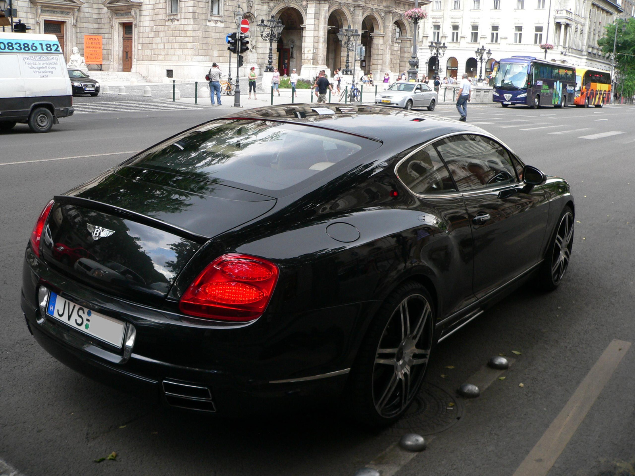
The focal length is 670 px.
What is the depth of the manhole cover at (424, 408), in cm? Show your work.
Opposite edges: (432, 383), (394, 435)
Physical size ≈ 31.2 cm
Size in the image = √((432 − 394)² + (435 − 383)²) = 64 px
Distance = focal length × physical size ÷ size in the image = 670 × 31.2 ÷ 64 = 326.6 cm
